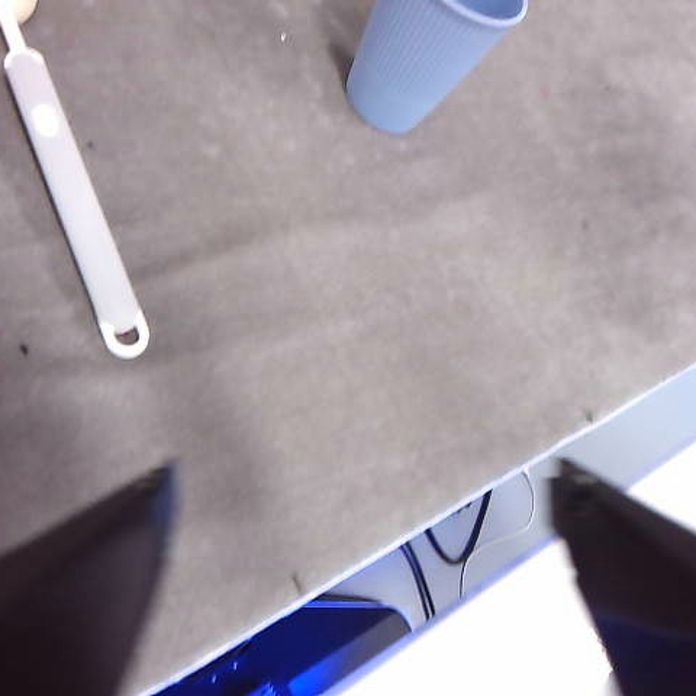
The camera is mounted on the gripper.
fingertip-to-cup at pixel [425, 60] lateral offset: Right by 3 centimeters
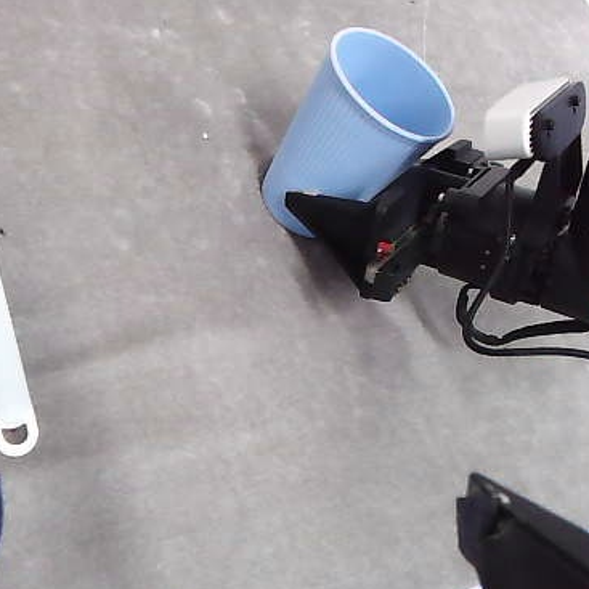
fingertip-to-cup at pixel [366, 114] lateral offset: Right by 7 centimeters
